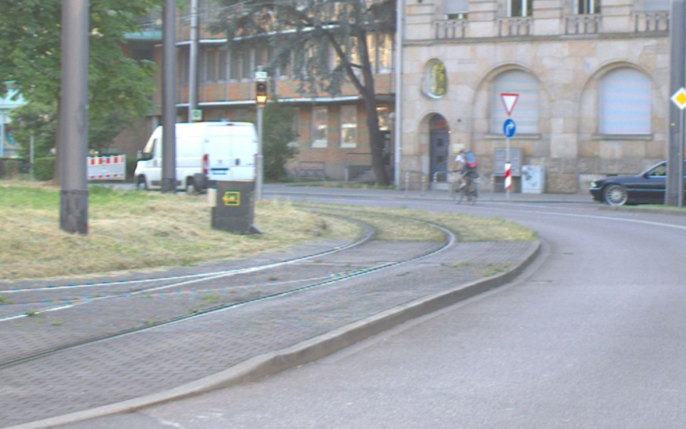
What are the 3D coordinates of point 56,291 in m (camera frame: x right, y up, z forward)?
(-3.13, -0.84, 25.38)

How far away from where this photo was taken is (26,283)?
85.1 ft

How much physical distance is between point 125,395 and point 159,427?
4.57 ft

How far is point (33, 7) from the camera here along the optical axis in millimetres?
58930

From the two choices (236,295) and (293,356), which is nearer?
(293,356)

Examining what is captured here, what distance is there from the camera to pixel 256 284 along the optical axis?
2744cm

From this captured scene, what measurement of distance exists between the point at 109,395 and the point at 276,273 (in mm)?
15069

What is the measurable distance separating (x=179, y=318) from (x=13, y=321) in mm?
1606

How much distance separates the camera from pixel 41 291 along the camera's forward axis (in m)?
25.3

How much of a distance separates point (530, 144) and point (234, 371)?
54.6 meters

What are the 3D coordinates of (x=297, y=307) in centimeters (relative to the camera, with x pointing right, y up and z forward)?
(-46, -93, 2342)

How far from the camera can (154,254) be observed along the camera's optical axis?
29.8 metres

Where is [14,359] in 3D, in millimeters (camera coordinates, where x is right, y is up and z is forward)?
(-2430, -1067, 17139)

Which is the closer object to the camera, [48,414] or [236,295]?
[48,414]

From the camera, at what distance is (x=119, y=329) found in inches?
797

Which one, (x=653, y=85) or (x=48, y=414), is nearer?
(x=48, y=414)

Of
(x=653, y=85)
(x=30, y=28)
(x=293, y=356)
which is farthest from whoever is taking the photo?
(x=653, y=85)

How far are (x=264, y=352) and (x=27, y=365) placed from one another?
1.85 meters

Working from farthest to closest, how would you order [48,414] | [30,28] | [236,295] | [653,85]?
1. [653,85]
2. [30,28]
3. [236,295]
4. [48,414]

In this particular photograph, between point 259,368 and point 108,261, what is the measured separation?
12.7 meters

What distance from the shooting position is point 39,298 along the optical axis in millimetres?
24262

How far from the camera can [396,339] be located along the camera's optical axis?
65.0 ft

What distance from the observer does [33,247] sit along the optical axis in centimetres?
2812
